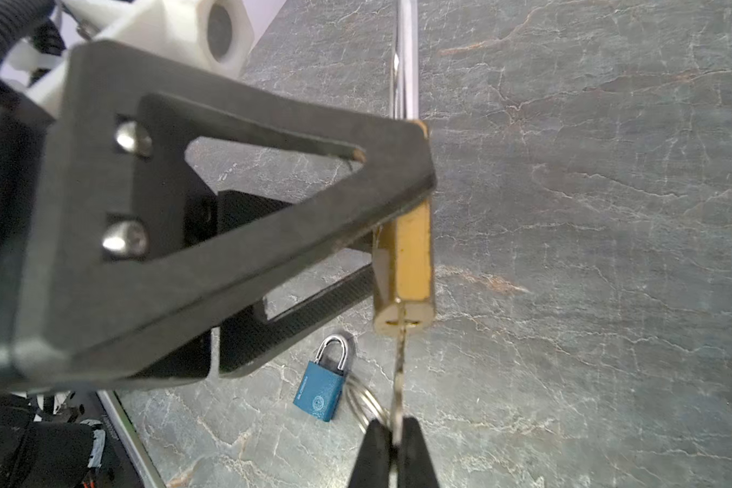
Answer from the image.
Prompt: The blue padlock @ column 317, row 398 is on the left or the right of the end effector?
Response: left

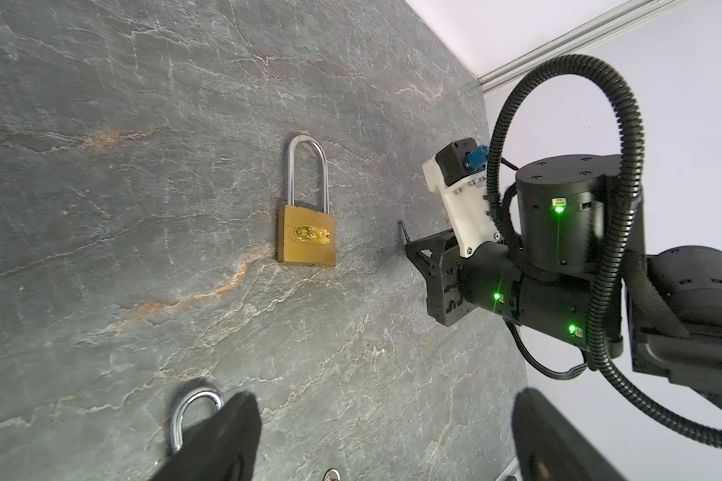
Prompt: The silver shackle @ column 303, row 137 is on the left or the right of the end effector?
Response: left

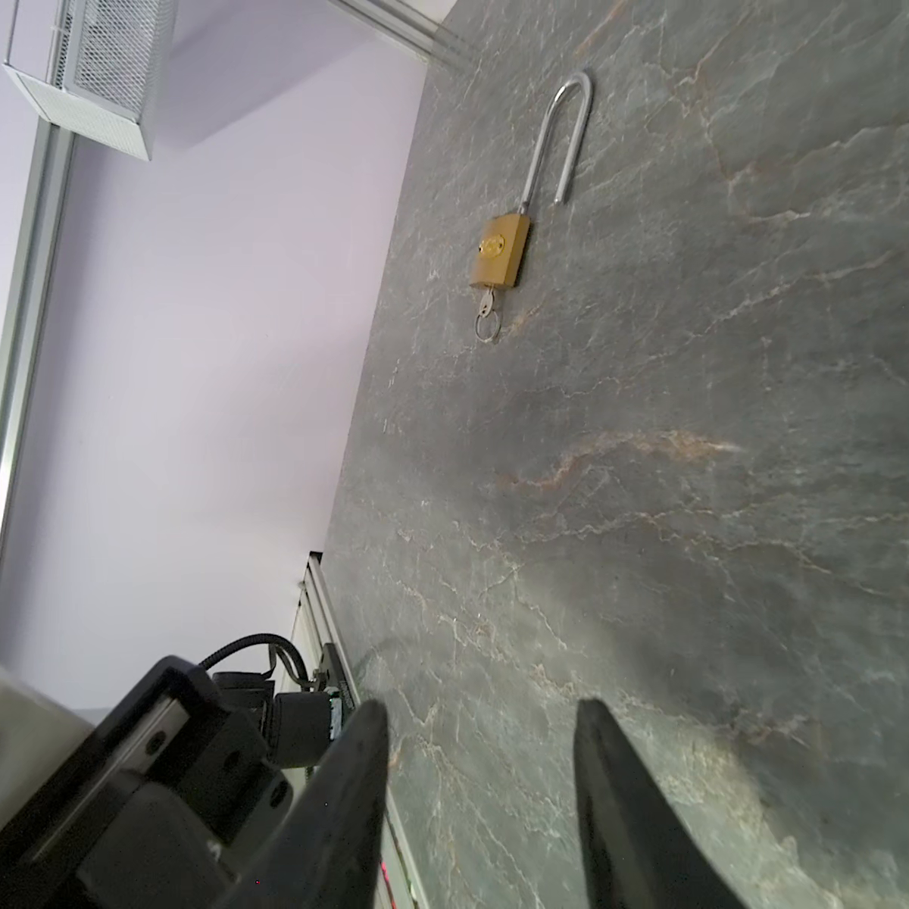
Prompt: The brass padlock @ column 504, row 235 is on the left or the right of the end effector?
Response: right

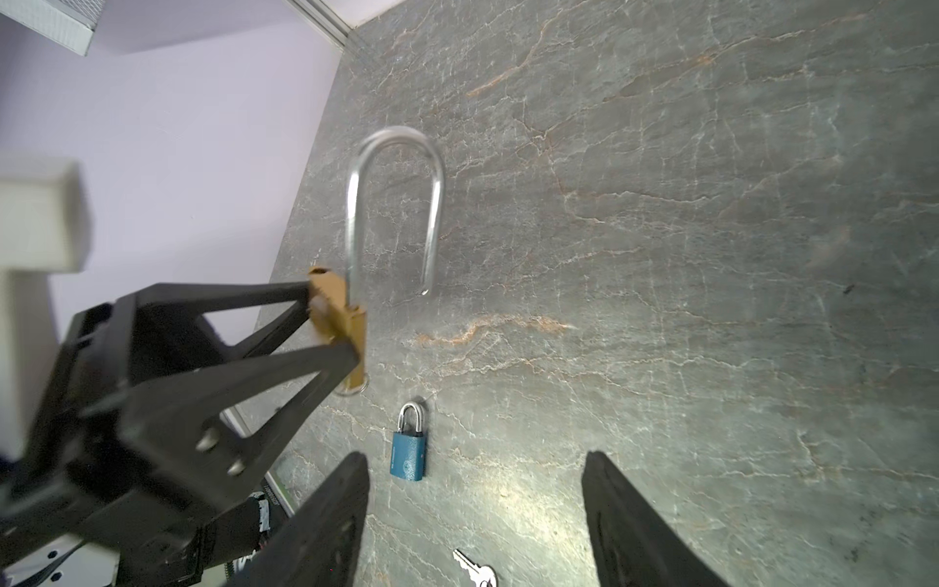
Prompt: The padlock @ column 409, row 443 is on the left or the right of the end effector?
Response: left

